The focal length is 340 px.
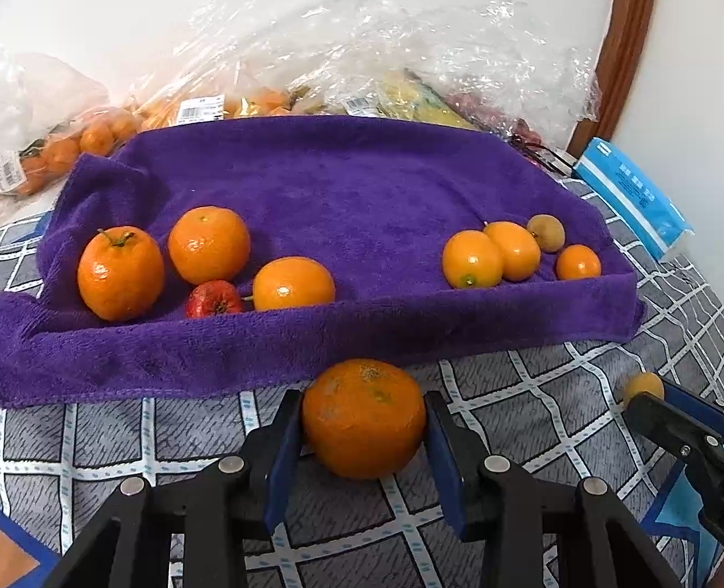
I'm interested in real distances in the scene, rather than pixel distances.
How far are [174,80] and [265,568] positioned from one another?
1.280ft

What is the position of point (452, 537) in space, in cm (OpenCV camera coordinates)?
(3.2, 8.4, 9.3)

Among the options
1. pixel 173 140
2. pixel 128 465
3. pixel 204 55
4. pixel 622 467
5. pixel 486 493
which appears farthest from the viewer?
pixel 204 55

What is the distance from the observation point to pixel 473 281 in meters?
0.161

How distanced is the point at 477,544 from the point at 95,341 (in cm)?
15.1

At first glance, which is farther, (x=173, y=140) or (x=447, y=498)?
(x=173, y=140)

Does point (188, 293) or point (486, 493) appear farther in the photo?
point (188, 293)

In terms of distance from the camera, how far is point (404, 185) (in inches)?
9.80

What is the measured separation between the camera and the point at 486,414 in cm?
13.3

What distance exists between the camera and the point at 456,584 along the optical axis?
7.9cm

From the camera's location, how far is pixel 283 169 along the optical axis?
244 millimetres

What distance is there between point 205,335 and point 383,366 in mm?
59

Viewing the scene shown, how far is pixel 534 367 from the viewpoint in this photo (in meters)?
0.155

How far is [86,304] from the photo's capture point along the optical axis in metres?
0.114

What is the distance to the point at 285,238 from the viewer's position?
186mm

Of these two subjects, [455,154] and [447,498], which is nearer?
[447,498]

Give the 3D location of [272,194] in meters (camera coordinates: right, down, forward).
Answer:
(-0.060, -0.067, 0.216)

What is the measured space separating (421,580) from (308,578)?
0.120ft

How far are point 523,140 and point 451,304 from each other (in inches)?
12.67

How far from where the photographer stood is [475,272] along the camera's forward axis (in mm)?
160

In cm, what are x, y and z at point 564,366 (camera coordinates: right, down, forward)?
(10.9, 3.8, 15.7)

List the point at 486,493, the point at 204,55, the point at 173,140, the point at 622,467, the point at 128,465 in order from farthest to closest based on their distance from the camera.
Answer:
1. the point at 204,55
2. the point at 173,140
3. the point at 622,467
4. the point at 128,465
5. the point at 486,493

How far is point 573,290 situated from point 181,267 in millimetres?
189
